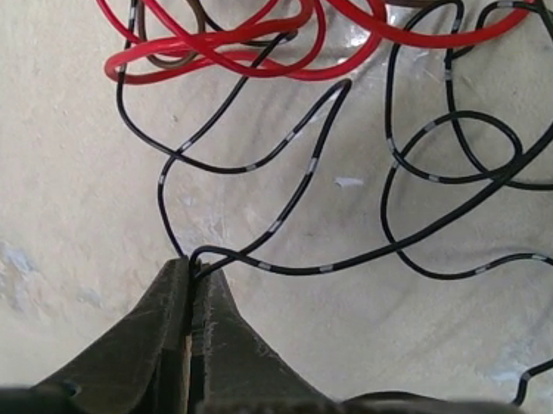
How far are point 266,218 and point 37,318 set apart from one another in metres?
0.15

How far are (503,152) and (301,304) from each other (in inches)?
3.21

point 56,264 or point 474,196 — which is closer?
point 474,196

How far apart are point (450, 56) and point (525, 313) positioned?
0.07 metres

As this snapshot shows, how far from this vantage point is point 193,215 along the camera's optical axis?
7.65 inches

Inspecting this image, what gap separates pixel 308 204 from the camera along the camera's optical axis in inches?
6.71

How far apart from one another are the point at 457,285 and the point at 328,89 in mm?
64

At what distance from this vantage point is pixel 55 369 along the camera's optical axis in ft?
0.94

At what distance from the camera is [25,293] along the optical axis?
268mm

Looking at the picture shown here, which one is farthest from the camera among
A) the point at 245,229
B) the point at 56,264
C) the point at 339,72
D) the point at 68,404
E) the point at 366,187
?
the point at 56,264

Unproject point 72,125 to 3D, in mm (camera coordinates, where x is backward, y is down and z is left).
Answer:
(-201, -29, 74)

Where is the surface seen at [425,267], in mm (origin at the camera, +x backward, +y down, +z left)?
(-163, 16, -41)

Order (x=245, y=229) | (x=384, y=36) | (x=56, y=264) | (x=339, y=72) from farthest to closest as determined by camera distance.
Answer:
(x=56, y=264)
(x=245, y=229)
(x=339, y=72)
(x=384, y=36)

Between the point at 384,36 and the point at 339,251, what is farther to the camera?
the point at 339,251

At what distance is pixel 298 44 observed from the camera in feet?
0.49

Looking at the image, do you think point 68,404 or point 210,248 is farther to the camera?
point 210,248

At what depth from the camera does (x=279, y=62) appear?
0.15 meters

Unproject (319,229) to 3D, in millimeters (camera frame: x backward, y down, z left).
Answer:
(-173, 6, -12)

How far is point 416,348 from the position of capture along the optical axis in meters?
0.18

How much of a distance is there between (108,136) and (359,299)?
100mm

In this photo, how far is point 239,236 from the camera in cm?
18.9

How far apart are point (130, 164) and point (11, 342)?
16.1cm

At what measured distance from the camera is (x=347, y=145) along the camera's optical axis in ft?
0.51
